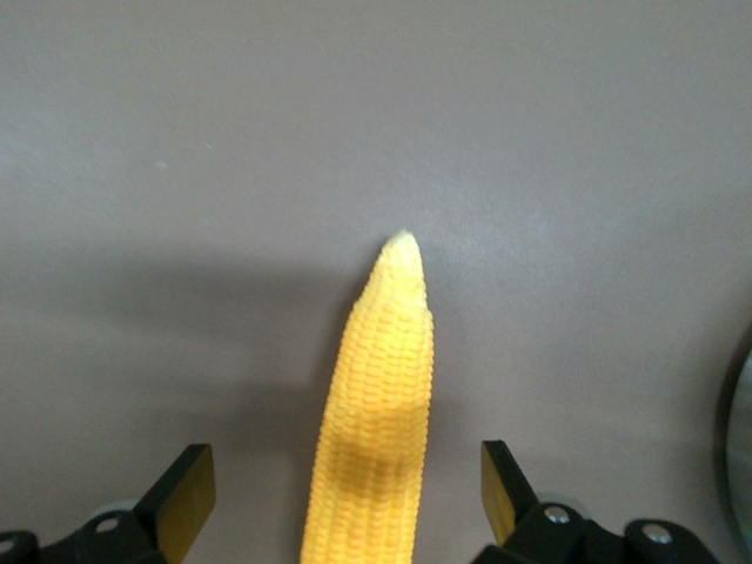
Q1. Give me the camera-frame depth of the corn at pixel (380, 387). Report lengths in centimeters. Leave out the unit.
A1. 17.6

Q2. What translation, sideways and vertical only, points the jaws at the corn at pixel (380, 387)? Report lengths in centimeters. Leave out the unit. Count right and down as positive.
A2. 1.1, -1.8

